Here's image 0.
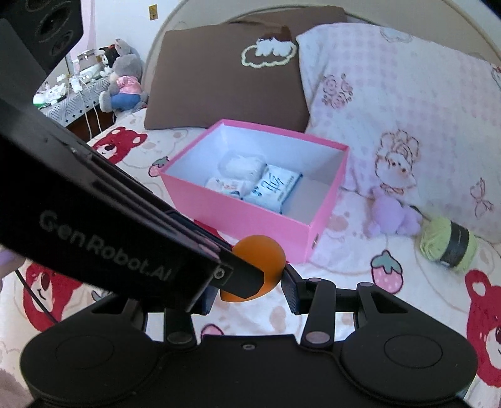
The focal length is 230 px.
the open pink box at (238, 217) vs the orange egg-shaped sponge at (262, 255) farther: The open pink box
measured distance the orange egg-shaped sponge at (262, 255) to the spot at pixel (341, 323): 237 millimetres
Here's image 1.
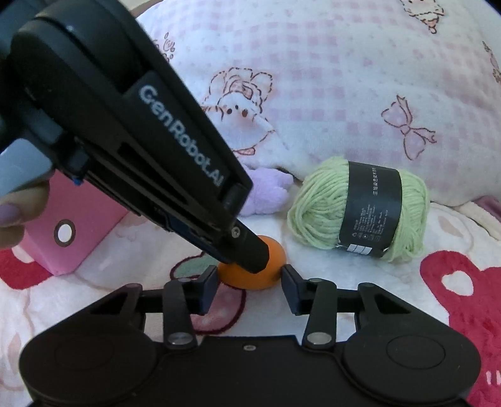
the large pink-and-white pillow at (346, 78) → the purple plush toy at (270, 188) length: 167 millimetres
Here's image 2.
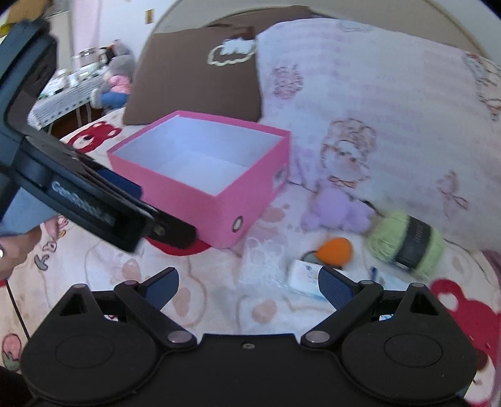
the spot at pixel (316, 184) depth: 416 millimetres
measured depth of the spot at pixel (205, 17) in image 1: 275 millimetres
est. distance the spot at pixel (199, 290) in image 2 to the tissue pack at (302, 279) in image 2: 137 millimetres
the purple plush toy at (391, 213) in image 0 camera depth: 364 millimetres
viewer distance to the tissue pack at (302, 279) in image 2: 288 millimetres
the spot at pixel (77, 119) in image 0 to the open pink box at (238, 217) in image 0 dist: 1257 millimetres
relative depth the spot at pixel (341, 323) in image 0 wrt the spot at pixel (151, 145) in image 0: -373 millimetres
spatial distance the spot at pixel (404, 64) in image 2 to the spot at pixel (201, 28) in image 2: 643 millimetres
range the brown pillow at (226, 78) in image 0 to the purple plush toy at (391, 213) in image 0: 525 millimetres
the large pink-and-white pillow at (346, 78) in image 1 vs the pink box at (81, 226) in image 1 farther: The large pink-and-white pillow
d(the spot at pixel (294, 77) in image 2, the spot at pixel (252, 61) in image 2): 147 millimetres
